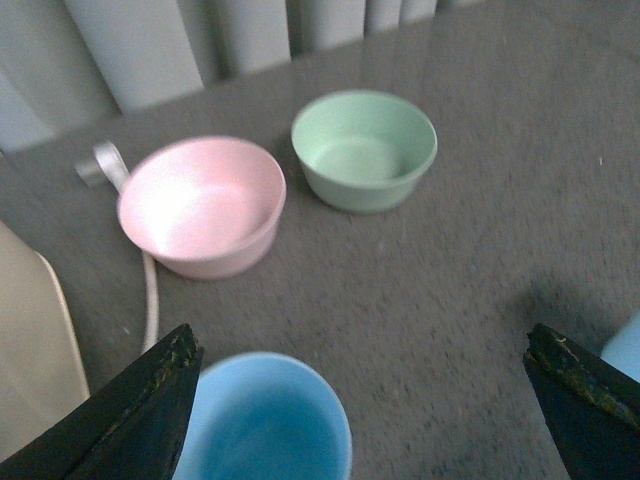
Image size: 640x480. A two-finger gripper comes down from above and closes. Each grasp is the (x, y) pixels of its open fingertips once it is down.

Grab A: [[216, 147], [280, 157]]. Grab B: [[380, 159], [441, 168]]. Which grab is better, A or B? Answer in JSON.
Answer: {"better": "B", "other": "misses"}

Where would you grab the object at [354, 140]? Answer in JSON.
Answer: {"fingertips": [[349, 164], [440, 173]]}

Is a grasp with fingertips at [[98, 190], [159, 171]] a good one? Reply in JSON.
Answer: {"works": false, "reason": "finger_hits_object"}

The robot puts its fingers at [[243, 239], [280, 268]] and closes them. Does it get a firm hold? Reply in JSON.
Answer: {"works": true}

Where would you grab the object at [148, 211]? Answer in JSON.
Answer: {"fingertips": [[196, 307], [201, 244]]}

